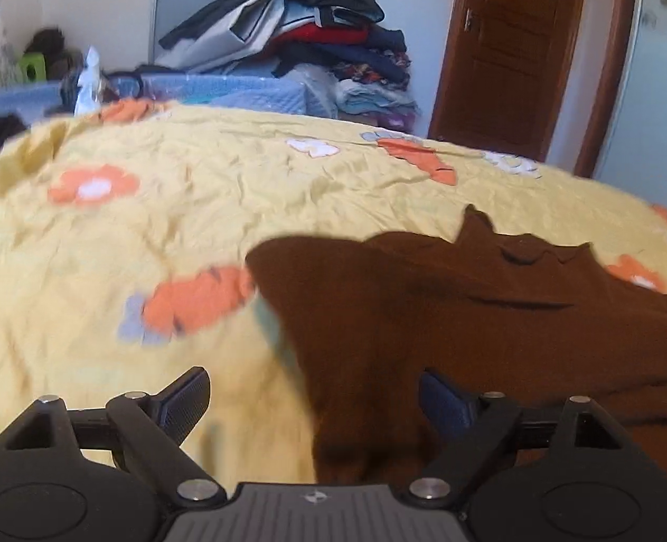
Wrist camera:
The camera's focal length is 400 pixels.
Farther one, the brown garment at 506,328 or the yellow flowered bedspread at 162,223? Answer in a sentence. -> Comparing the yellow flowered bedspread at 162,223 and the brown garment at 506,328, the more distant object is the yellow flowered bedspread.
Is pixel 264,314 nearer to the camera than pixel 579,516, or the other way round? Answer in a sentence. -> Between pixel 264,314 and pixel 579,516, the nearer to the camera turns out to be pixel 579,516.
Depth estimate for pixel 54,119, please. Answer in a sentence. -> Pixel 54,119 has a depth from the camera of 39.2 centimetres.
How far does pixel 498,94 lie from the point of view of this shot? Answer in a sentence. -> The distance between the lens and pixel 498,94 is 223.0 centimetres.
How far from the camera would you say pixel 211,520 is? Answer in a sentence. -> The estimated depth of pixel 211,520 from the camera is 5.0 centimetres.
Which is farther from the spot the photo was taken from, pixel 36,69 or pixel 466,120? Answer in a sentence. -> Of pixel 36,69 and pixel 466,120, the camera is farther from pixel 466,120.
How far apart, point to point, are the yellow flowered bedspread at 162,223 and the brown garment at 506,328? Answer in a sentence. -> The yellow flowered bedspread at 162,223 and the brown garment at 506,328 are 25.5 centimetres apart.
